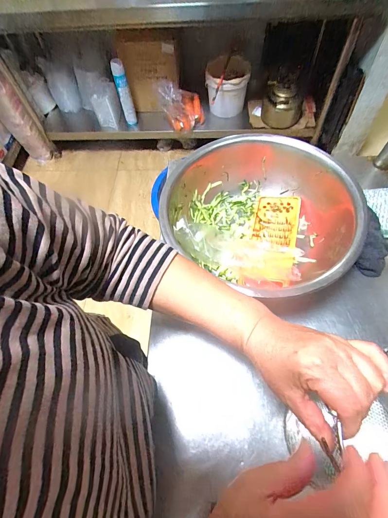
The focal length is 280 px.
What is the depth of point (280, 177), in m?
0.463
